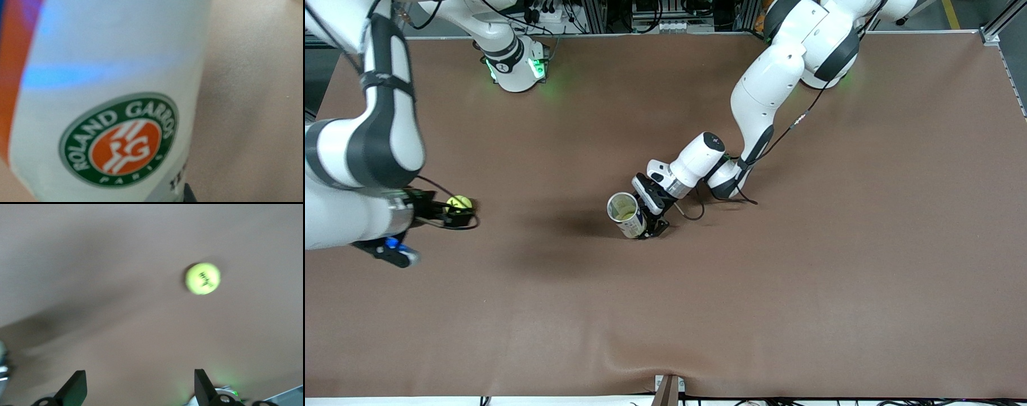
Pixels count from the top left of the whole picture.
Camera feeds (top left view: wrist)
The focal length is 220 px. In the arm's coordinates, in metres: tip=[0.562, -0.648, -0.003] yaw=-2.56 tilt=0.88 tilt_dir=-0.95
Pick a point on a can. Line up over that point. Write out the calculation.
Can: at (119, 91)
Spot straight below the gripper: (123, 199)
Gap right in the picture ≈ 0.013 m
Gap up in the picture ≈ -0.028 m (measured parallel to the ground, though from here the point appears above the landing spot)
Picture right, in the arm's axes = (cos(yaw), sin(yaw)) = (cos(-2.56), sin(-2.56)) = (-0.836, -0.549)
Picture up, in the arm's axes = (-sin(yaw), cos(yaw)) = (0.549, -0.836)
Move = gap right × picture right + gap up × picture up = 0.013 × (-0.836, -0.549) + (-0.028) × (0.549, -0.836) = (-0.026, 0.016) m
New position = tip + move = (0.562, -0.648) + (-0.026, 0.016) = (0.536, -0.632) m
Length of the move = √((-0.026)² + 0.016²) = 0.031 m
Already lined up (within 0.02 m)? 0.031 ≥ 0.02, so no
